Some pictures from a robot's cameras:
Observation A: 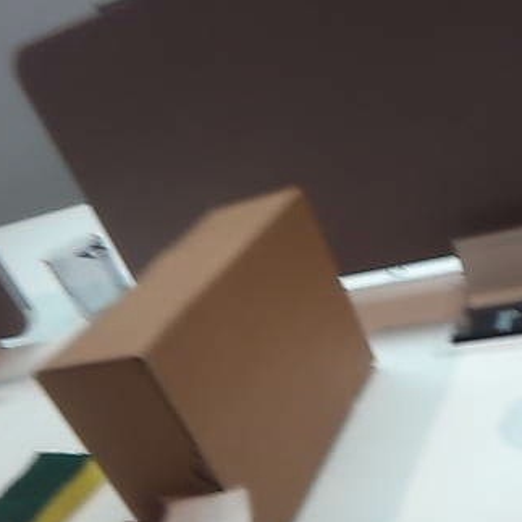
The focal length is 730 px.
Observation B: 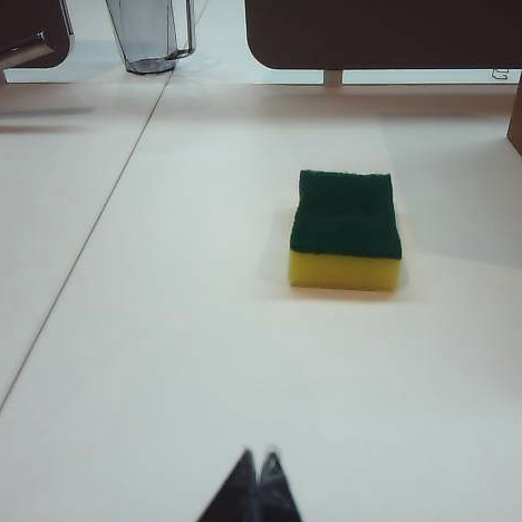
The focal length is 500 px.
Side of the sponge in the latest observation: right.
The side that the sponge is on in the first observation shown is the left.
